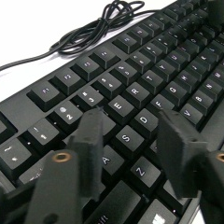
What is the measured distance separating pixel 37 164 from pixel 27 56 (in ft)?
0.363

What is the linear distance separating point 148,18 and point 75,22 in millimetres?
78

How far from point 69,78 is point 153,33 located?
99mm

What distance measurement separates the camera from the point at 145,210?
103mm

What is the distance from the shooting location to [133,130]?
128 mm

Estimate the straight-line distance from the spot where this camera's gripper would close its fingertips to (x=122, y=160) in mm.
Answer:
21

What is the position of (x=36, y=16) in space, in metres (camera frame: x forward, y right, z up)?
(0.213, -0.079, 0.101)

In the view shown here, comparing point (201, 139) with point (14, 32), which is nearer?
point (201, 139)

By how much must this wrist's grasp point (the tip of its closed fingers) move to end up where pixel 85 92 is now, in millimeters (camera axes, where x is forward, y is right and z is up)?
(23, -28, 20)

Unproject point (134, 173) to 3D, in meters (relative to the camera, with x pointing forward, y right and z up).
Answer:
(0.112, 0.013, -0.034)

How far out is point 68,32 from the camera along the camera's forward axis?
197 millimetres

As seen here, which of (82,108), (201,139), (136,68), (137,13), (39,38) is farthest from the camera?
(137,13)

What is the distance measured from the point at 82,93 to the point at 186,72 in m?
0.089

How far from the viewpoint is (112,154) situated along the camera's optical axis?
11.7 cm

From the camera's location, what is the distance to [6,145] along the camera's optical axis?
109mm

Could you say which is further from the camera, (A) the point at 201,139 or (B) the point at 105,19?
(B) the point at 105,19

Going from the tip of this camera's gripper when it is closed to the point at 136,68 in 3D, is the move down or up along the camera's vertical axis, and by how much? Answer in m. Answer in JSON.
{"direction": "up", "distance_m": 0.042}

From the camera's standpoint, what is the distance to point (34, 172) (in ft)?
0.341

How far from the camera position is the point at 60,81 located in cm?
13.9

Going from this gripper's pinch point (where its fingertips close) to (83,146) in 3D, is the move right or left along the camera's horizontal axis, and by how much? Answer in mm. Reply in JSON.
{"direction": "left", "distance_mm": 20}

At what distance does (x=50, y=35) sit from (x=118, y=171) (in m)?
0.152

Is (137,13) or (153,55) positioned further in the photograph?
(137,13)

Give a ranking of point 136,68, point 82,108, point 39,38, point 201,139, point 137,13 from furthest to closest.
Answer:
point 137,13 → point 39,38 → point 136,68 → point 82,108 → point 201,139

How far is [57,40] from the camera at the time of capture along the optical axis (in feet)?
0.642

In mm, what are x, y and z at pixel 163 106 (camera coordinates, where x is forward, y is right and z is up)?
(142, 36, 4)

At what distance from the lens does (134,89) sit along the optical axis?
14.6 centimetres

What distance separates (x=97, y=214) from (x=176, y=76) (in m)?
0.118
